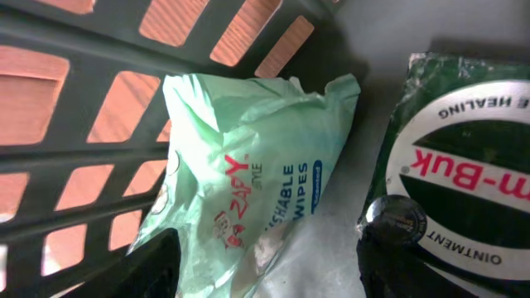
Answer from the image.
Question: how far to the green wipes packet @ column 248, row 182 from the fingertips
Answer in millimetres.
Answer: 29 mm away.

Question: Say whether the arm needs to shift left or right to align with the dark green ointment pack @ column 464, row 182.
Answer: Right!

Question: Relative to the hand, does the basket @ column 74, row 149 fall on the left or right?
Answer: Left.

